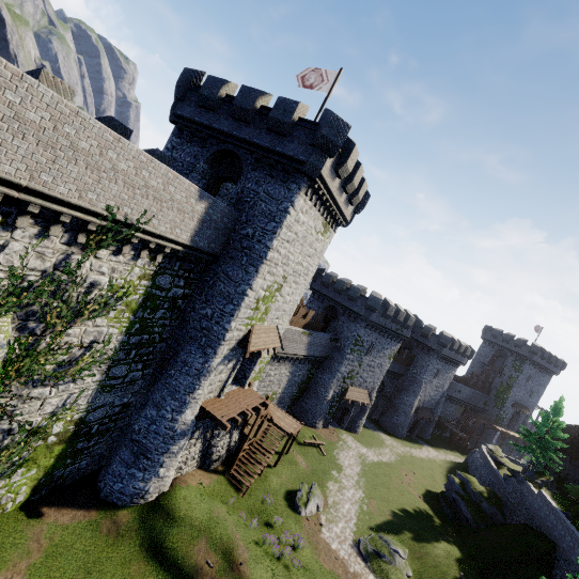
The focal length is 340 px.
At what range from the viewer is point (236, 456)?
992 inches

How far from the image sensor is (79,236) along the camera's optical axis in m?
11.4

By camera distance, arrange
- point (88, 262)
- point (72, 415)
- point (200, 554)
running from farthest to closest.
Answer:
point (200, 554), point (72, 415), point (88, 262)

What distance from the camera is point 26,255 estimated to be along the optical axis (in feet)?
32.4

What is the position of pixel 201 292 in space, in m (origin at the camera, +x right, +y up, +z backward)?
(-4.95, -0.10, -19.05)

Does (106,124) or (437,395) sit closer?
(106,124)

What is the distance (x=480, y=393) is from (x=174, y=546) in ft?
217

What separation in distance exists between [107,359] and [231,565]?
12054mm

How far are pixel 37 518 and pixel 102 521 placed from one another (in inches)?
109

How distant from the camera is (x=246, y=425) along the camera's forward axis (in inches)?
1197

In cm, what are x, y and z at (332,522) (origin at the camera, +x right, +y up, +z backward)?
(321, -1744, -2696)

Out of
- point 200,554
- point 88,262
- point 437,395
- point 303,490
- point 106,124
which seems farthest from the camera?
point 437,395

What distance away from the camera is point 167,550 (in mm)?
17328

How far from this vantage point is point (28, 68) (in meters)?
74.9

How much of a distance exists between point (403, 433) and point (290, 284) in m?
41.7

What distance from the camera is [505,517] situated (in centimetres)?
3568

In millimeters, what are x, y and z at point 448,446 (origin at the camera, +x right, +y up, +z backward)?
(27304, -26767, -61723)

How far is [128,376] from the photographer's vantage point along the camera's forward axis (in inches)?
703

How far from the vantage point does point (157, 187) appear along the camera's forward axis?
12.8 meters

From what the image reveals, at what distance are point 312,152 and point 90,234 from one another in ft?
36.2

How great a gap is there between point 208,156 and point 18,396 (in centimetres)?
1483

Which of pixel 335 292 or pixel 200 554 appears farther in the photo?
pixel 335 292
